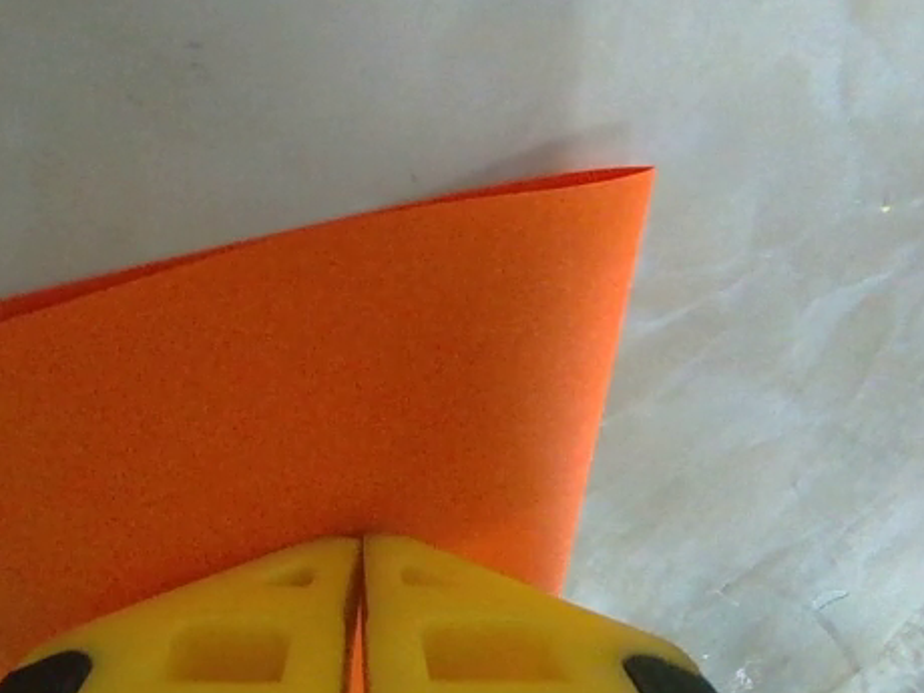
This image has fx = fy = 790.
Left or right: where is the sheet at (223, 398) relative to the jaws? left
